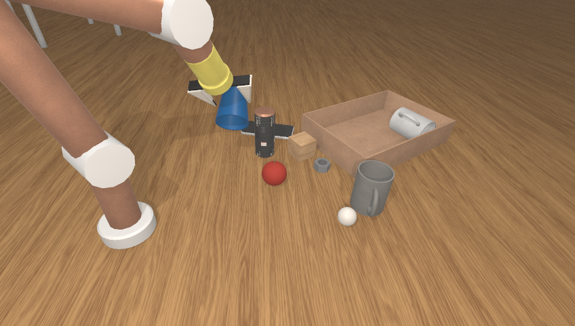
Need the closer of the nut at (x=322, y=165) and the cup at (x=232, y=107) to the camera.
Answer:
The cup.
Could you check which is nearer to the camera, point (x=93, y=106) or the mug at (x=410, y=123)?
Answer:
The mug at (x=410, y=123).
For point (x=434, y=64) and point (x=372, y=248), how much farther from the camera is the first (cm)?
Answer:
95.8 cm.
does point (x=343, y=98) sit closer to the lens than point (x=230, y=123) does
Answer:
Nope.
